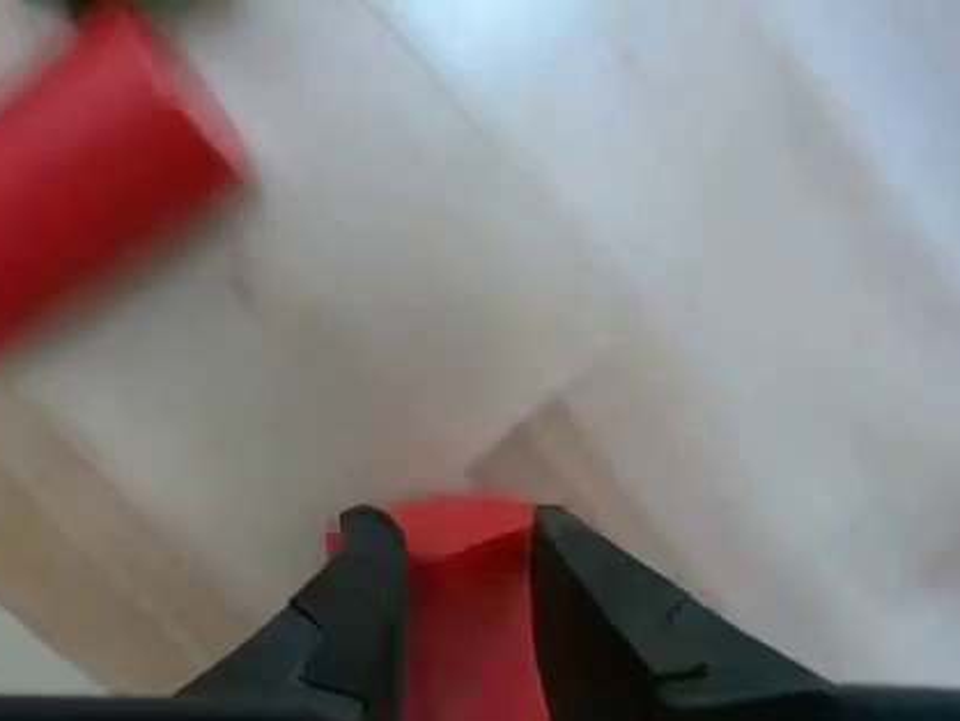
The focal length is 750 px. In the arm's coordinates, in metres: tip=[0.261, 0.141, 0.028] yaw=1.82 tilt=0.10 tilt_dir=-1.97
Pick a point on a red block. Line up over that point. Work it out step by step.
Red block: pixel (458, 632)
Where the gripper would land: (458, 537)
Offset right in the image ≈ 0.000 m
Offset up in the image ≈ -0.013 m
Image right, in the arm's axes = (cos(yaw), sin(yaw)) = (cos(1.82), sin(1.82)) = (-0.247, 0.969)
Image up, in the arm's axes = (-sin(yaw), cos(yaw)) = (-0.969, -0.247)
Move = offset right × image right + offset up × image up = 0.000 × (-0.247, 0.969) + (-0.013) × (-0.969, -0.247) = (0.013, 0.003) m
New position = tip + move = (0.261, 0.141) + (0.013, 0.003) = (0.274, 0.144) m
Distance to move = √(0.013² + 0.003²) = 0.013 m
Lined up already (within 0.02 m)? 0.013 < 0.02, so yes
